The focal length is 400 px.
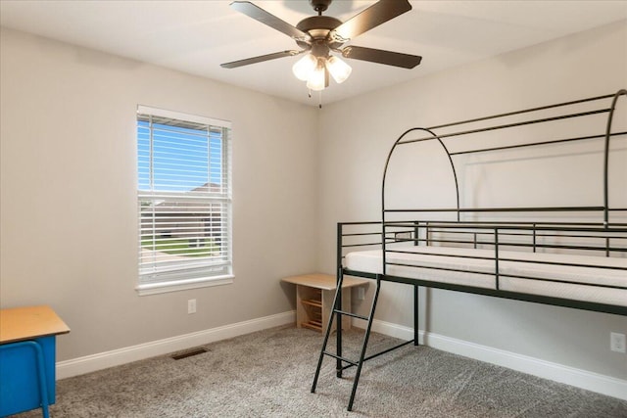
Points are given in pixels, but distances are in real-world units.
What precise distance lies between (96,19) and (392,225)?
7.27 feet

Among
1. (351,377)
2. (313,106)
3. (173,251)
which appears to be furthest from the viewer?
(313,106)

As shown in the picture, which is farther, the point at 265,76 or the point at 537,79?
the point at 265,76

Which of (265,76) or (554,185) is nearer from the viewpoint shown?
(554,185)

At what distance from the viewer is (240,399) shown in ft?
7.79

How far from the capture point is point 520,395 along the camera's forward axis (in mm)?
2410

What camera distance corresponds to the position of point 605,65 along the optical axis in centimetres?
247

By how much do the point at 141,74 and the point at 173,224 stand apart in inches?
46.7

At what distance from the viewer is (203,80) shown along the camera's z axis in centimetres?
336

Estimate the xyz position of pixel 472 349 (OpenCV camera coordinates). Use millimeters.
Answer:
(1216, 1078, 3021)

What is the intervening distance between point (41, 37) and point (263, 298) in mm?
2651

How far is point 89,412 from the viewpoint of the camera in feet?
7.27

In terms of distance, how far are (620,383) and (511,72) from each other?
6.99 ft

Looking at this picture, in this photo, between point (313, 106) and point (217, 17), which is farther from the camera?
point (313, 106)

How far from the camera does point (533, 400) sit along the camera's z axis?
7.72 ft

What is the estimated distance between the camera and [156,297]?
3.10 m

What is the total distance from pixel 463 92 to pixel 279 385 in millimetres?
2562

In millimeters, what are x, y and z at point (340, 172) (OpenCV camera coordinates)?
(275, -371, 4043)

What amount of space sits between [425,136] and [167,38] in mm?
2142

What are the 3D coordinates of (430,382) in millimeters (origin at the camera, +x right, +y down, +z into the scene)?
(771, 1142, 2604)

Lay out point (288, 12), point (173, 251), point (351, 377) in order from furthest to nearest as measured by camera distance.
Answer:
1. point (173, 251)
2. point (351, 377)
3. point (288, 12)

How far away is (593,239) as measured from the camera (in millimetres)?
2494

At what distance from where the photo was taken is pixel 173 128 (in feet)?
10.6
